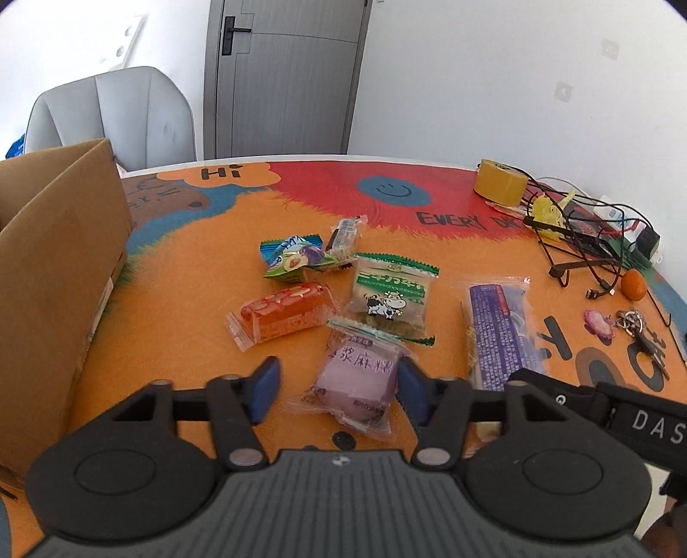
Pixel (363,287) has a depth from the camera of 195 mm.
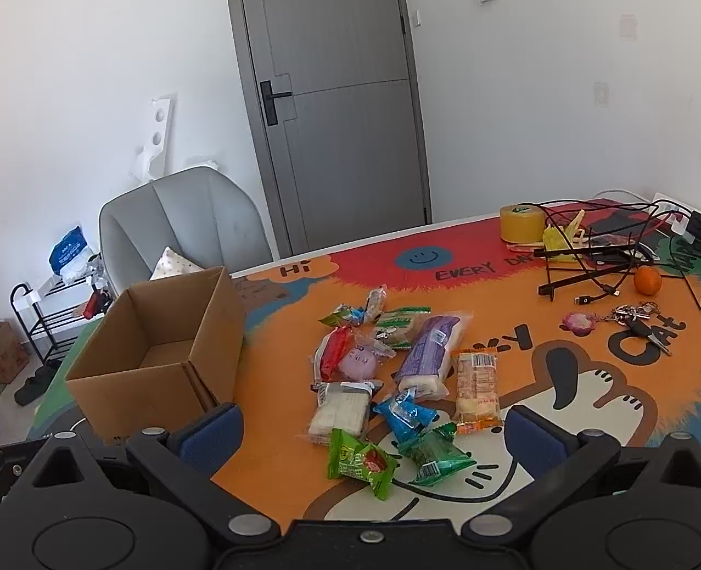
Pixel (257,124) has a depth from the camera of 1878 mm.
